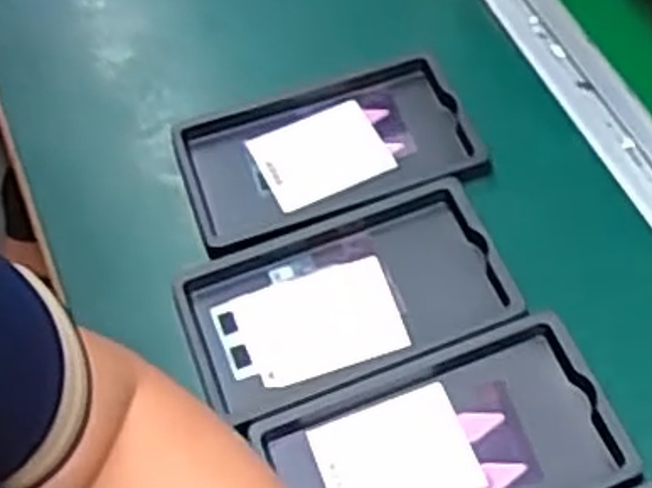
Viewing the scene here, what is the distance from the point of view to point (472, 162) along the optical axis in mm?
552

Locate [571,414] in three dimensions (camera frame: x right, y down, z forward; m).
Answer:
(0.116, 0.081, 0.481)

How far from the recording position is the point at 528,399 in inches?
19.13

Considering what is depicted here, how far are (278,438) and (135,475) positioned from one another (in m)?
0.103

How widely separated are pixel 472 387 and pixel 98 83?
29.2 cm

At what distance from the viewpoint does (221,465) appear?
39.9 centimetres

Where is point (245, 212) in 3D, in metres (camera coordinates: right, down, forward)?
(-0.044, -0.017, 0.564)

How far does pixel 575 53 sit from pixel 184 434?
1.143 ft

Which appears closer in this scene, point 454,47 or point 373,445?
point 373,445

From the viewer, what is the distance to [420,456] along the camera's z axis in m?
0.476

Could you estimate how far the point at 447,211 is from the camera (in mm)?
549

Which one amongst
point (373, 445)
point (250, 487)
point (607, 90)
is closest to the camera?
point (250, 487)

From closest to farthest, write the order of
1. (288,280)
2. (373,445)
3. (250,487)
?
(250,487) < (373,445) < (288,280)

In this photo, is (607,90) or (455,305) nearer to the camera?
(455,305)

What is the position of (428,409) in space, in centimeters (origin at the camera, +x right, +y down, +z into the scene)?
(4.9, 7.8, 48.7)

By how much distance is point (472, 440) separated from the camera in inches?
18.89

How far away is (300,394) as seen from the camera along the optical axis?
1.620ft

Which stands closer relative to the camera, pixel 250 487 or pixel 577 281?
pixel 250 487

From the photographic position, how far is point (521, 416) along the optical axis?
483 mm

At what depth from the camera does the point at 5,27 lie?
660mm

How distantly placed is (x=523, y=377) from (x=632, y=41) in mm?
276

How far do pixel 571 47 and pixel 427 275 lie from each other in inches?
7.40
